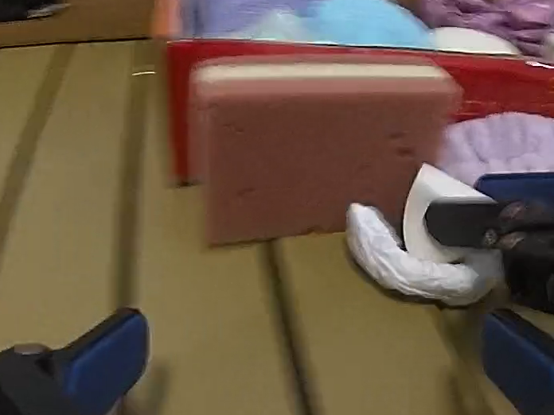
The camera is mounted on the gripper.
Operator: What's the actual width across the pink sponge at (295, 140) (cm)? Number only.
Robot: 9.6
